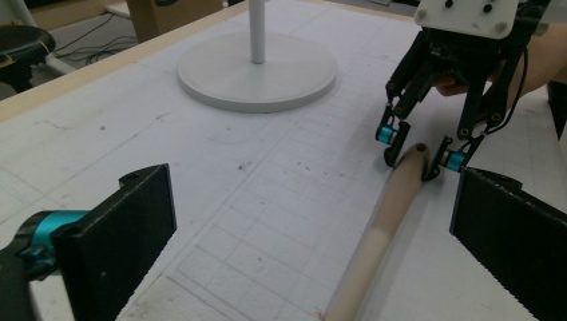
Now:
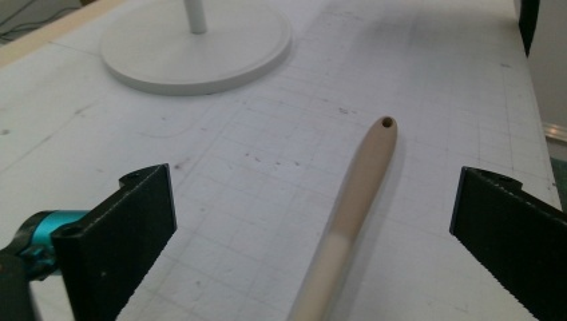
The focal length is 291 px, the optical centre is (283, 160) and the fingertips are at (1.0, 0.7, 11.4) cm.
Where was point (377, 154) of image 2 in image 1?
[413, 172]
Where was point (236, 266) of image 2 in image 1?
[290, 249]
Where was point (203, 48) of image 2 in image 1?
[262, 76]
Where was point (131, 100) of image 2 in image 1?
[201, 112]
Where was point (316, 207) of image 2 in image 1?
[358, 211]
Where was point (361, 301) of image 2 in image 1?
[397, 288]
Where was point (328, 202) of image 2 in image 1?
[368, 208]
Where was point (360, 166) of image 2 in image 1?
[397, 180]
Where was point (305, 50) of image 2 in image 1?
[348, 84]
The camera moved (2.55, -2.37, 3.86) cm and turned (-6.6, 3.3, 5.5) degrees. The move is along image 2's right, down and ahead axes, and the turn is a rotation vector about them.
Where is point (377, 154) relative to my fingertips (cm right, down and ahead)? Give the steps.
In image 1: (413, 172)
Lens distortion: small
Without the rotation = (413, 172) rotated by (6.6, -3.3, -5.5) degrees = (393, 127)
Shift in y = 127 - 154 = -27 px
Pixels from centre = 127 - 160 = -33 px
Depth = (focal length * move down - pixels from centre * move ahead) / shift = (291 * (-2.37) - (-33) * 3.86) / (-27) = (-689.67 - (-127.38)) / (-27) = -562.29 / (-27) = 20.8 cm
Right of the camera = (x - centre x) * depth / focal length = (377 - 283) * 20.8 / 291 = 6.7 cm
Down from the camera = (y - centre y) * depth / focal length = (154 - 160) * 20.8 / 291 = -0.4 cm
Offset = (right, down, depth) - fingertips = (6.7, -0.4, 20.8) - (1.0, 0.7, 11.4) = (5.7, -1.1, 9.4) cm
Between the fingers? no
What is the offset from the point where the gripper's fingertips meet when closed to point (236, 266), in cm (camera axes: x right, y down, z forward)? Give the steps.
In image 1: (290, 249)
Lens distortion: small
Without the rotation = (290, 249) rotated by (6.6, -3.3, -5.5) degrees = (280, 213)
Shift in y = 213 - 266 = -53 px
Pixels from centre = 213 - 160 = 53 px
Depth = (focal length * move down - pixels from centre * move ahead) / shift = (291 * (-2.37) - 53 * 3.86) / (-53) = (-689.67 - 204.58) / (-53) = -894.25 / (-53) = 16.9 cm
Right of the camera = (x - centre x) * depth / focal length = (236 - 283) * 16.9 / 291 = -2.7 cm
Down from the camera = (y - centre y) * depth / focal length = (266 - 160) * 16.9 / 291 = 6.2 cm
Offset = (right, down, depth) - fingertips = (-2.7, 6.2, 16.9) - (1.0, 0.7, 11.4) = (-3.7, 5.5, 5.5) cm
Between the fingers? no
